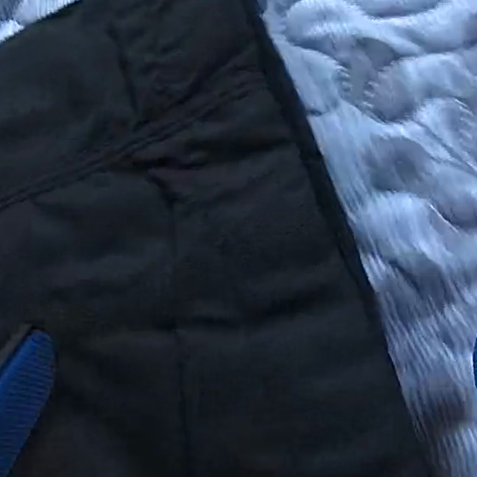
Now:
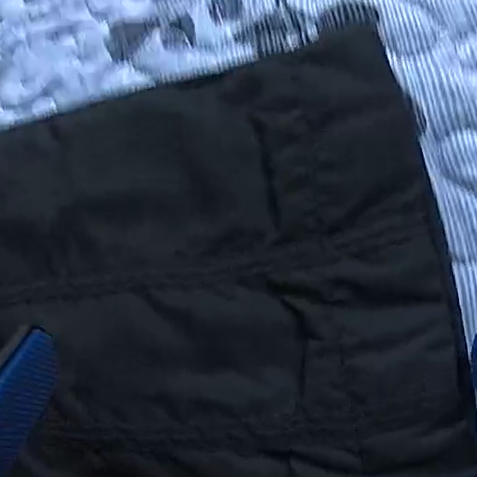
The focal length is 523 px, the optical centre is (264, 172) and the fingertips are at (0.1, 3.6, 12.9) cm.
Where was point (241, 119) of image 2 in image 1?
[99, 31]
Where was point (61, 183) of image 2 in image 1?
out of view
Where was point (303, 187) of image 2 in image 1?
[152, 70]
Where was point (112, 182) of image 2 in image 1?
out of view
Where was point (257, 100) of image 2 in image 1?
[110, 11]
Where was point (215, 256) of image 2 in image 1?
[88, 151]
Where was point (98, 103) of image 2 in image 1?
out of view
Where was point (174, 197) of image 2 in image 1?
[49, 111]
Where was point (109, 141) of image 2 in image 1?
out of view
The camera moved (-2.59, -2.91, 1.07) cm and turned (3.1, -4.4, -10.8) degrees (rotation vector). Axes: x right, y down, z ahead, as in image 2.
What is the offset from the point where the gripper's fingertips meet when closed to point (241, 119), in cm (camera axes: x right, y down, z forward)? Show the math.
Match in image 1: (99, 31)
Lens distortion: too large to triangulate
Depth ~ 15.2 cm
Right of the camera = (x - centre x) * depth / focal length = (241 - 264) * 15.2 / 523 = -0.7 cm
Down from the camera = (y - centre y) * depth / focal length = (119 - 172) * 15.2 / 523 = -1.5 cm
Offset = (right, down, depth) - fingertips = (-0.7, -1.5, 15.2) - (0.1, 3.6, 12.9) = (-0.8, -5.1, 2.3) cm
Would the fingertips close on that exact spot? no
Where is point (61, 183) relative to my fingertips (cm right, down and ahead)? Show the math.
Match in image 1: out of view, so can't triangulate
Depth ~ 16.6 cm
Right of the camera ~ -6.8 cm
Down from the camera ~ 0.4 cm
Offset = (right, down, depth) - fingertips = (-6.8, 0.4, 16.6) - (0.1, 3.6, 12.9) = (-6.9, -3.2, 3.7) cm
Would the fingertips close on that exact spot? no
